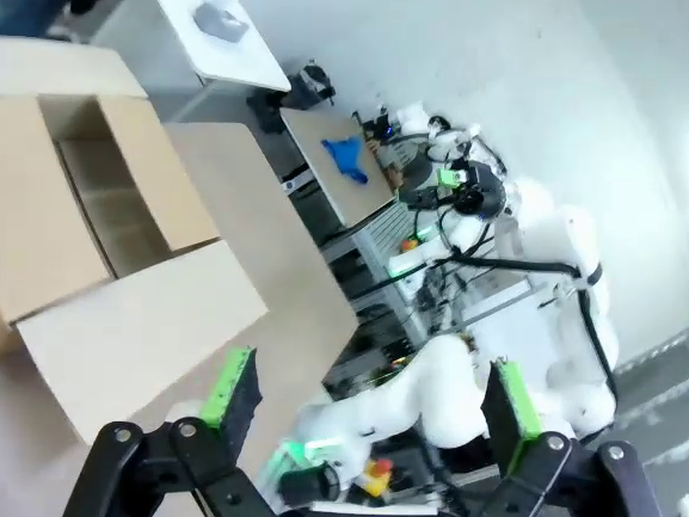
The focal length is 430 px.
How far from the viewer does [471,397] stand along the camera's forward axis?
767 mm

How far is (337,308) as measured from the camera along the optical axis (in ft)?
3.34

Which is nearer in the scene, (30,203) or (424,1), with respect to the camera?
(30,203)

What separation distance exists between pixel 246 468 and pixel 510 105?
2950 millimetres

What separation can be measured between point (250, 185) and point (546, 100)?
2.60 m

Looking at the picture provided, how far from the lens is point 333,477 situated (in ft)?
2.71

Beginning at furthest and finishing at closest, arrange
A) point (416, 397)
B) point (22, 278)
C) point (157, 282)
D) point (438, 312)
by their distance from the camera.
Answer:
point (438, 312)
point (416, 397)
point (157, 282)
point (22, 278)

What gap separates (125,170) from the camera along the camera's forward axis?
630mm

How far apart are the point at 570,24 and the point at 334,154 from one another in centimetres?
209.4

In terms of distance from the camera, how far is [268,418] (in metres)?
0.66

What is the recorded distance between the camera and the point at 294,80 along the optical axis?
286.6cm

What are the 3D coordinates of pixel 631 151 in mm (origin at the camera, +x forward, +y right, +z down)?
(2610, 2090, -784)

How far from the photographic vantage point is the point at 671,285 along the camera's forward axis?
275.7 centimetres

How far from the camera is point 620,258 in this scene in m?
2.86

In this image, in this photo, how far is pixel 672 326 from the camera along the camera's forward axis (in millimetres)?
2832

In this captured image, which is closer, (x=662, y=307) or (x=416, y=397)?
(x=416, y=397)

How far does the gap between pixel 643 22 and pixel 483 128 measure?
140.0cm

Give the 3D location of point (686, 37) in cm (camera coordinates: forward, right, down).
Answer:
(145.7, 170.1, -110.3)

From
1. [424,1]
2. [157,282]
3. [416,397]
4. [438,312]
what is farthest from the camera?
[424,1]

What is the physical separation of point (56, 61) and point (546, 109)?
119.44 inches

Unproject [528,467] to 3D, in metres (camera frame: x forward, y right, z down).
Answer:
(0.083, 0.041, 0.047)

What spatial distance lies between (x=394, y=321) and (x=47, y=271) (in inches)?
67.52

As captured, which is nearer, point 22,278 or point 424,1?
point 22,278
